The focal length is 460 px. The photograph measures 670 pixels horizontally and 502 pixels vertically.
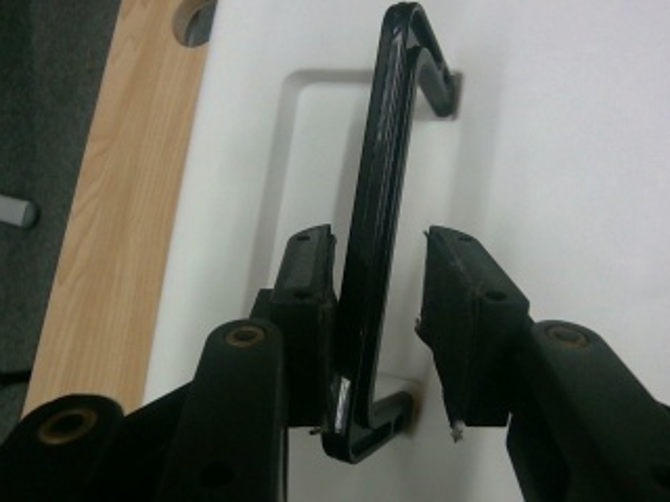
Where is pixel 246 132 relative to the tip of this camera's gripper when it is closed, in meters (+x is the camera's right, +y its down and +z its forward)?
(-0.046, -0.055, 0.069)

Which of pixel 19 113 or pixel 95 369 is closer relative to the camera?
pixel 95 369

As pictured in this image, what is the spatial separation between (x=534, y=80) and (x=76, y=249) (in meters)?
0.362

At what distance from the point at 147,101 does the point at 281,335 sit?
358 millimetres

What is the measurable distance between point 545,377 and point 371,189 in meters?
0.049

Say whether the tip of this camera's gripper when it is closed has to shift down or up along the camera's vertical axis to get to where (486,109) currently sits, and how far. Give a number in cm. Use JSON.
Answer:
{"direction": "up", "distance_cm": 5.8}

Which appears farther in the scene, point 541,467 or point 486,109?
point 486,109

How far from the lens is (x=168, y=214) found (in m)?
0.350

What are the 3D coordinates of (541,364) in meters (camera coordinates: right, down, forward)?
(0.031, 0.017, 0.067)

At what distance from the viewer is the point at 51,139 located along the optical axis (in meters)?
1.231

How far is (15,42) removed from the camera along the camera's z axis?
4.340 feet

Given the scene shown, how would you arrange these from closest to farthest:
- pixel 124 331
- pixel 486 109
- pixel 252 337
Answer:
pixel 252 337, pixel 486 109, pixel 124 331

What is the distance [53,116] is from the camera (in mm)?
1238

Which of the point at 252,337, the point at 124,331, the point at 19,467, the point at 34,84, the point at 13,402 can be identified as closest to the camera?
the point at 19,467

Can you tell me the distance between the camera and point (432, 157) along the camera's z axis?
16.4 cm

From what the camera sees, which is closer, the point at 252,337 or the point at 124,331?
the point at 252,337

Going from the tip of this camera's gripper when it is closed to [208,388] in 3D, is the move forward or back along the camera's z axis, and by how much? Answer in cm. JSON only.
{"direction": "back", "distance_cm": 5.2}

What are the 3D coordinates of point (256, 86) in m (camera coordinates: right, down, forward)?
(-0.031, -0.066, 0.182)

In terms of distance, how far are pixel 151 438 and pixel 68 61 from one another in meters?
1.488

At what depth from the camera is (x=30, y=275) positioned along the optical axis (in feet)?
3.910

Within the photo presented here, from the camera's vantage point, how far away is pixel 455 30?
6.48 inches

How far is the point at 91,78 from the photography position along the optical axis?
3.978 ft

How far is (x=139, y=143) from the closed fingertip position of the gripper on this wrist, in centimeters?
32.0

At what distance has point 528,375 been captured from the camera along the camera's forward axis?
6.8cm

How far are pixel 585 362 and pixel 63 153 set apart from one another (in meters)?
1.401

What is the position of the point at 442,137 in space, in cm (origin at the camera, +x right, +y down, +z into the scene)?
(3.9, -4.1, 16.4)

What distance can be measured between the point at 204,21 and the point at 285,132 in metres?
0.255
